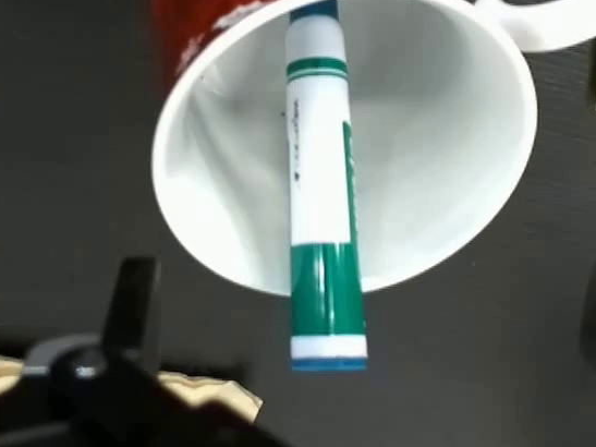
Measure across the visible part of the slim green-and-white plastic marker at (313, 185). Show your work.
Actual size ≈ 1.7 cm
Edge pixels: (290, 186), (354, 185)
Apparent size = sqrt((354 - 290)^2 + (186 - 185)^2) = 64 px
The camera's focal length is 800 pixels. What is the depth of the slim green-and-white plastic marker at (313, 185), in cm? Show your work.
Distance from the camera = focal length * actual size / apparent size = 800 * 1.7 / 64 = 21.2 cm
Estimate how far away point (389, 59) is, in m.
0.26
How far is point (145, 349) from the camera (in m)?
0.13
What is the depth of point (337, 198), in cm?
21.0
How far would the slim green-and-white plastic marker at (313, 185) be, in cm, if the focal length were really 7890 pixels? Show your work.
Distance from the camera = focal length * actual size / apparent size = 7890 * 1.7 / 64 = 209.6 cm
